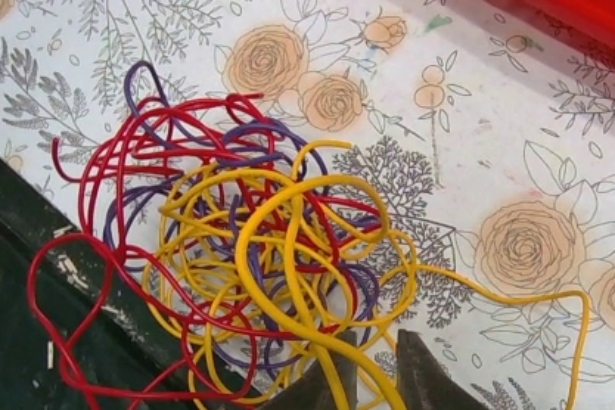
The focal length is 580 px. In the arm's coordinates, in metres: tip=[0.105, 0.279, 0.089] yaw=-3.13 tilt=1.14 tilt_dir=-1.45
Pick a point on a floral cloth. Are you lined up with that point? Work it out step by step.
Floral cloth: pixel (543, 238)
Where the gripper would land if it went straight down: (425, 370)
Gap right in the image ≈ 0.047 m
Gap up in the image ≈ 0.049 m
Image right, in the arm's axes = (cos(yaw), sin(yaw)) = (cos(-3.13), sin(-3.13)) = (-1.000, -0.012)
Image up, in the arm's axes = (-sin(yaw), cos(yaw)) = (0.012, -1.000)
Move = gap right × image right + gap up × image up = 0.047 × (-1.000, -0.012) + 0.049 × (0.012, -1.000) = (-0.046, -0.050) m
New position = tip + move = (0.105, 0.279) + (-0.046, -0.050) = (0.059, 0.229) m
Distance to move = √((-0.046)² + (-0.050)²) = 0.068 m
Lined up (within 0.02 m)? 0.068 ≥ 0.02, so no
